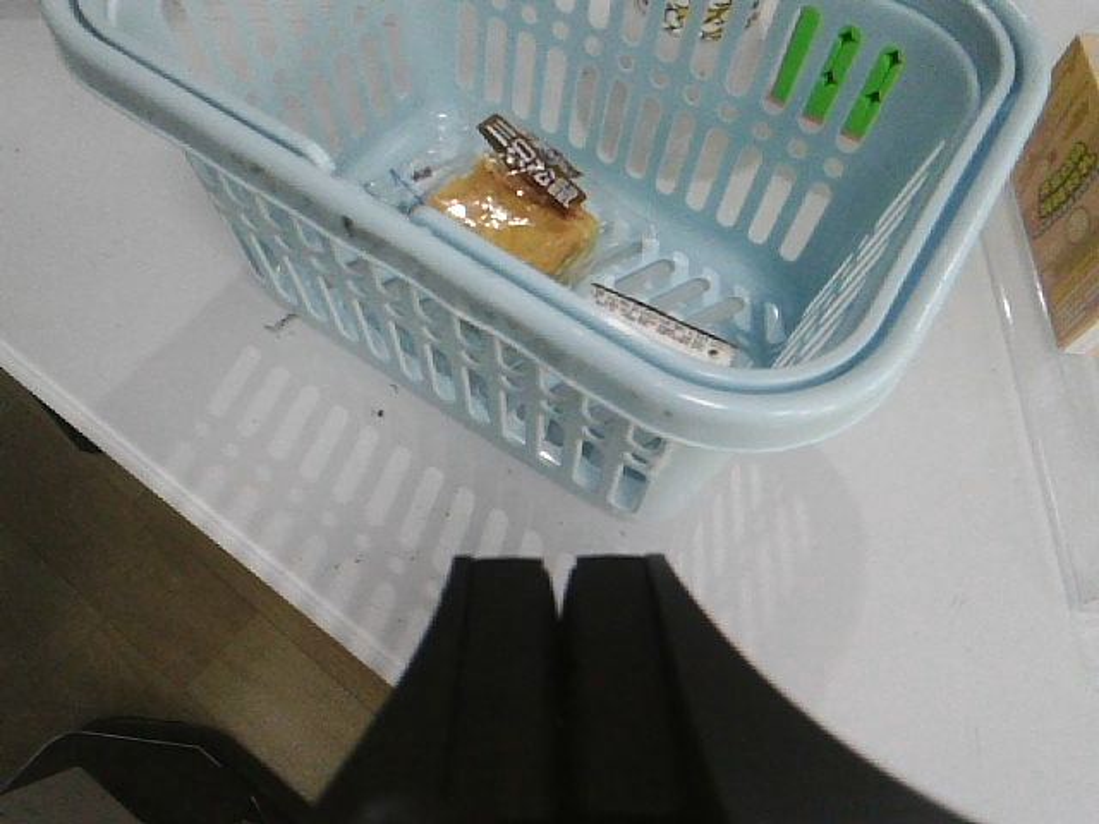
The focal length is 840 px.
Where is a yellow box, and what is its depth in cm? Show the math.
Location: (1055, 175)
Edge pixels: (1056, 67), (1056, 332)
Size in pixels = 332 - 67 = 265 px
Real size ≈ 14.8 cm
Distance from the camera = focal length · real size / size in pixels = 840 · 14.8 / 265 = 46.9 cm
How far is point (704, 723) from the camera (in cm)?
7.6
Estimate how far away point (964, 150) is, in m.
0.275
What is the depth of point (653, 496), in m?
0.348
